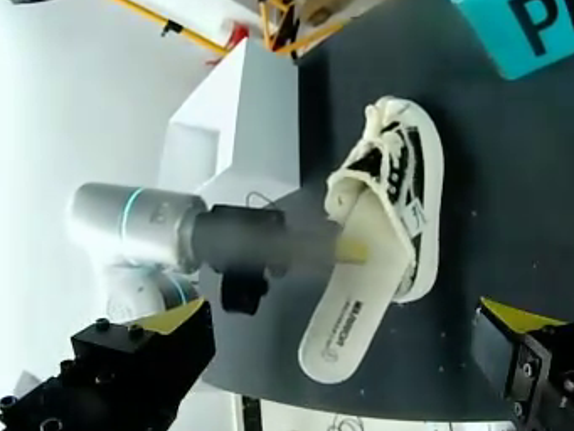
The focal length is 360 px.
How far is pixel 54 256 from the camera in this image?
1.380m

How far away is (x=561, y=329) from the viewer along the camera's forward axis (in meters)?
0.070

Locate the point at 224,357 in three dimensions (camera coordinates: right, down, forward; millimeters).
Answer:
(-142, 305, 719)

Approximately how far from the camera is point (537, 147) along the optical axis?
1.020 ft

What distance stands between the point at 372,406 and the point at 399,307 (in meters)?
0.145

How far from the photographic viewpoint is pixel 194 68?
81.69 inches

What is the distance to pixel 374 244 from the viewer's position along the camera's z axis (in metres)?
0.372

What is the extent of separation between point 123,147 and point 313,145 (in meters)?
1.445

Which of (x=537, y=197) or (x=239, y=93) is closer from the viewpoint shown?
(x=537, y=197)

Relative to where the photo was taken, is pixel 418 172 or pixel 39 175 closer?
pixel 418 172

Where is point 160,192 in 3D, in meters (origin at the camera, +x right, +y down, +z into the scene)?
(-0.153, -0.025, 0.410)

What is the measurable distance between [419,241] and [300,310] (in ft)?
0.841

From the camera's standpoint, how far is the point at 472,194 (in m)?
0.370

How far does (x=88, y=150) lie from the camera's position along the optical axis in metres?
1.582

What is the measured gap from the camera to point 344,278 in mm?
371

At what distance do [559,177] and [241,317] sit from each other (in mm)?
598

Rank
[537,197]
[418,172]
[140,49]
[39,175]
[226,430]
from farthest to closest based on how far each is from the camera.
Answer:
[140,49] → [226,430] → [39,175] → [418,172] → [537,197]

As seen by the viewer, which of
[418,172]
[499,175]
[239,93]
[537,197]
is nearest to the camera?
[537,197]

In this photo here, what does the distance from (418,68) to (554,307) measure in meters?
0.378

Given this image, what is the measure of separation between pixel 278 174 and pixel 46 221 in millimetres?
1366

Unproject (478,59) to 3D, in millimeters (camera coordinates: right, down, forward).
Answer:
(247, -204, 385)

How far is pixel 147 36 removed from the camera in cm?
189.0

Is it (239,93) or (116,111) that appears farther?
(116,111)
